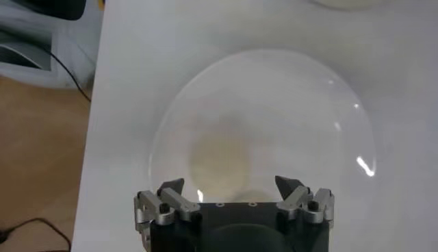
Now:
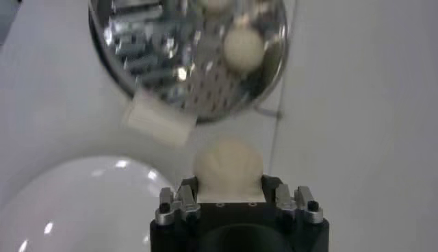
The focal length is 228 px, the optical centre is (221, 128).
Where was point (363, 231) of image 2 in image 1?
out of view
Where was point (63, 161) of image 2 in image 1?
[224, 48]
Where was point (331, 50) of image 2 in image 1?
out of view
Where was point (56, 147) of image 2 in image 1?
[212, 30]
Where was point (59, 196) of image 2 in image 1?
[230, 95]
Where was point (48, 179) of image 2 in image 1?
[214, 73]
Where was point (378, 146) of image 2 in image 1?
out of view
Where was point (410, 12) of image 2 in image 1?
out of view
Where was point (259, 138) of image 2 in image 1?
out of view
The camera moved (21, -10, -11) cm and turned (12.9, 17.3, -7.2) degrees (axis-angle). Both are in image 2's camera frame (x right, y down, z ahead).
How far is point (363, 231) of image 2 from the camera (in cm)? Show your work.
Same point in image 1: out of view, so can't triangulate
Depth by eye ≈ 34.1 cm
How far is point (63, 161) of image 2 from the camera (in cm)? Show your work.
Same point in image 1: (224, 48)
Lens distortion: small
Corrected for the turn = (224, 48) rotated by (-12.9, -17.3, 7.2) degrees = (162, 97)
Disparity in x = 162 − 63 = 99 px
Pixels from centre = 162 − 221 = -59 px
Depth = (focal length × move right − pixels from centre × move ahead) / disparity = (228 × 21 − (-59) × (-11)) / 99 = (4788 − 649) / 99 = 4139 / 99 = 41.8 cm
